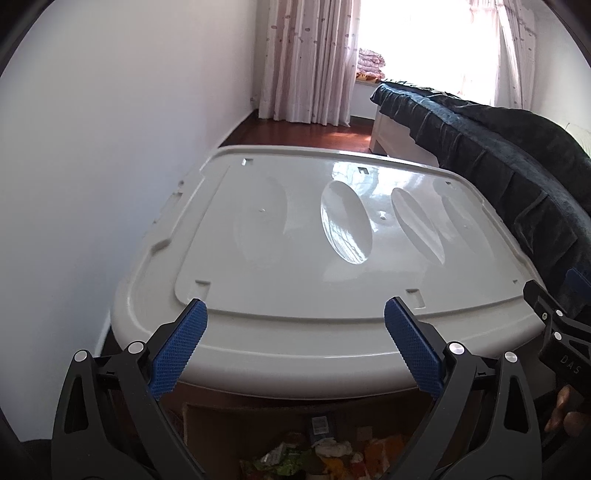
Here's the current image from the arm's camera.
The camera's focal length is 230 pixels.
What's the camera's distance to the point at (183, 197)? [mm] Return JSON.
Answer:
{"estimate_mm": 312}
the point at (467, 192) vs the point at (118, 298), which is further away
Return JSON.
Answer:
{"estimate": "point at (467, 192)"}
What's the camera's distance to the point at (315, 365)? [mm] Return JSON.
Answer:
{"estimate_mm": 161}
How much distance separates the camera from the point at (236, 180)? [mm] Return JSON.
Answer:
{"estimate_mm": 362}
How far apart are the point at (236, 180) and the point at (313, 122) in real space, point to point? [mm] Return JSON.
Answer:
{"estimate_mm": 1790}
